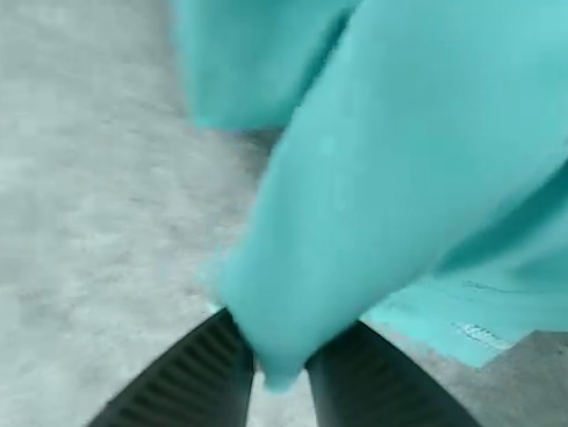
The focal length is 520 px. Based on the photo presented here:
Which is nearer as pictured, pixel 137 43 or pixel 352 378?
pixel 352 378

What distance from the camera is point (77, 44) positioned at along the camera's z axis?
0.579 feet

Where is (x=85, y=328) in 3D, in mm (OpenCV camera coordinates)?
(-80, 47, 219)

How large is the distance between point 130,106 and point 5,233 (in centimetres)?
7.2

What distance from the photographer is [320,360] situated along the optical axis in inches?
4.57

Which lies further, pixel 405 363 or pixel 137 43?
pixel 137 43

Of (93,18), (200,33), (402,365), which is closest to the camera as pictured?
(402,365)

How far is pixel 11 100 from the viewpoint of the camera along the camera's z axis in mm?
186

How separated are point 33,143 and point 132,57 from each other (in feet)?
0.162

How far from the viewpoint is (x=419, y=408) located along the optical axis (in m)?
0.090

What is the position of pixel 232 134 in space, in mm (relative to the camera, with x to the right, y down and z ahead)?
(-18, -28, 184)

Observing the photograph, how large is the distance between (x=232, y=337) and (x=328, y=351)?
2.1cm

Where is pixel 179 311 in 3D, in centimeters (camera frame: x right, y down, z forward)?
(-4.2, 3.9, 21.3)

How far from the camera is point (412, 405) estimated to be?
0.091m

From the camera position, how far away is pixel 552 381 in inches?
8.28

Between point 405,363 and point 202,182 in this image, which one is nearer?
point 405,363

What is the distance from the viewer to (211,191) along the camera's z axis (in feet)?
0.632

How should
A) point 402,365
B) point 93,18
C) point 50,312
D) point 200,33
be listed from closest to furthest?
point 402,365 → point 200,33 → point 93,18 → point 50,312

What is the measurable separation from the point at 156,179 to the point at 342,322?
10.1 centimetres

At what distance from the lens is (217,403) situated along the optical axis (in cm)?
9.5

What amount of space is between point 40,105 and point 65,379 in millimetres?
117

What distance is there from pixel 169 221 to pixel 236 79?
0.215 feet

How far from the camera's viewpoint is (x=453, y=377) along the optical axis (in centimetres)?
21.4
